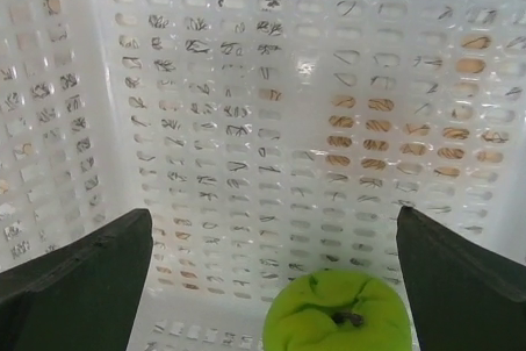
Sideways direction for the green fruit at pixel (338, 331) to reach alignment with the gripper, in image terms: left.
Considering only the image's vertical axis, the way the green fruit at pixel (338, 331) lies from the white basket at pixel (268, 63) is down.
